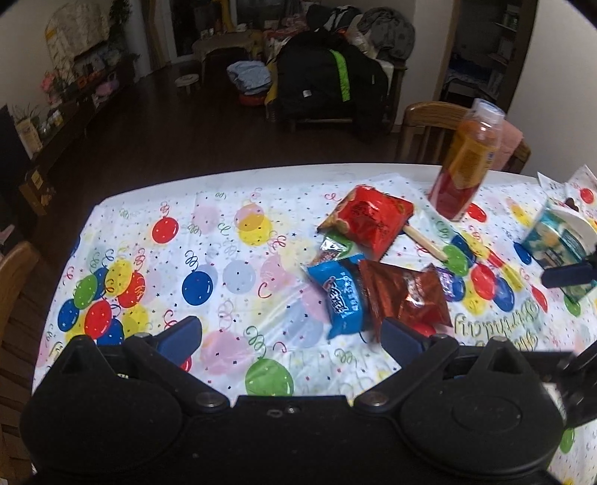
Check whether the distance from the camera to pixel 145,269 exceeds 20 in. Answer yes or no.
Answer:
No.
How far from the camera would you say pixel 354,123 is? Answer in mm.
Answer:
1700 mm.
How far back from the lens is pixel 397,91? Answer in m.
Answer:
1.591 m.
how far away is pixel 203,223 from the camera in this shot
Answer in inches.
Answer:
14.2 in.
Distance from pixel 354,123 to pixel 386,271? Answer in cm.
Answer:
172.0 cm.
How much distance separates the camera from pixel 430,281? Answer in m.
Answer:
0.261 m.
